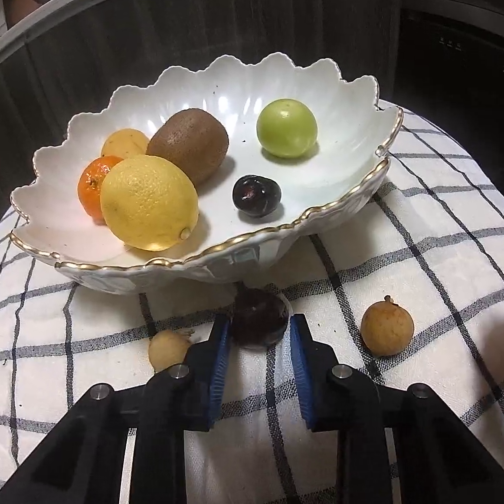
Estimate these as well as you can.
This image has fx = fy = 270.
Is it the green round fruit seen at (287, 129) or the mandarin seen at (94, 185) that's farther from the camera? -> The green round fruit is further.
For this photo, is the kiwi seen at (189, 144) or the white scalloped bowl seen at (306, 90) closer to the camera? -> The kiwi is in front.
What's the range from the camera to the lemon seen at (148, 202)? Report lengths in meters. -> Close to 0.124 meters.
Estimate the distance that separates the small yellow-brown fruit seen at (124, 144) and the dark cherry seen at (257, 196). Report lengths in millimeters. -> About 135 millimeters apart.
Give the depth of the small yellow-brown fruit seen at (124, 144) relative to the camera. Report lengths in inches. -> About 7.6 inches from the camera.
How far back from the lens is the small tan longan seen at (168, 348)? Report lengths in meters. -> Around 0.112 meters.
